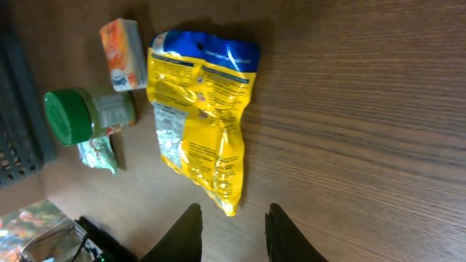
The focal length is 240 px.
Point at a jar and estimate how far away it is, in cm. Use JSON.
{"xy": [86, 116], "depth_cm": 26.7}
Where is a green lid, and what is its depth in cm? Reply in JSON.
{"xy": [67, 113], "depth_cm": 25.5}
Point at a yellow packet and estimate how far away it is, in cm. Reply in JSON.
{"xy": [201, 65], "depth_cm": 21.5}
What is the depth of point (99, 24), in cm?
32.1
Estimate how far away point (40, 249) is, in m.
2.020
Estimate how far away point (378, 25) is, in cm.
13.8
